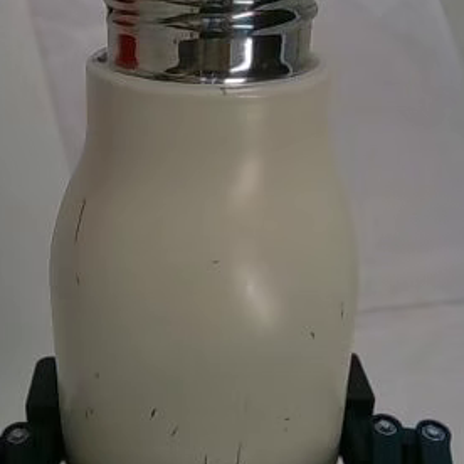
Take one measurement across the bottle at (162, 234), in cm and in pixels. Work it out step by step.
True size ≈ 6.3 cm
Opposite edges: (53, 240), (350, 225)
Size in the image = √((350 − 53)² + (240 − 225)²) = 297 px
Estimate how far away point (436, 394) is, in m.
0.495
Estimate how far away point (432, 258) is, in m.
0.500
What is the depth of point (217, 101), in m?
0.117
